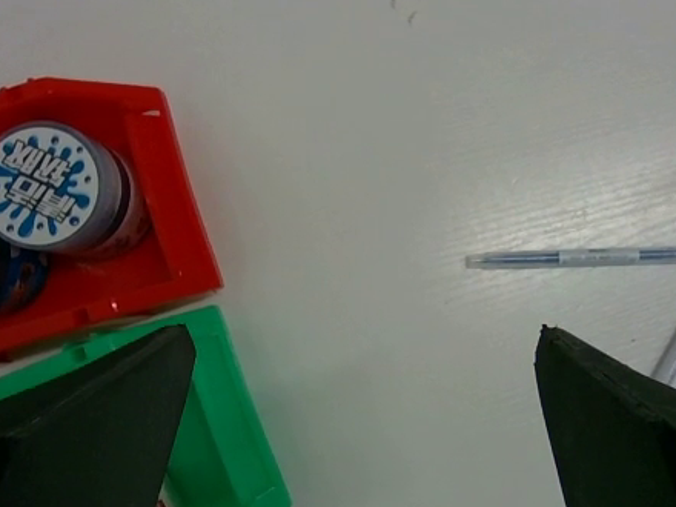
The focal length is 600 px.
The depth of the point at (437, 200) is 0.361 metres.
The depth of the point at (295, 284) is 0.364 metres.
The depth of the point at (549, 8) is 0.365 metres.
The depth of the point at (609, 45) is 0.361 metres.
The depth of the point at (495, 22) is 0.367 metres.
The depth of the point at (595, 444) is 0.105 metres.
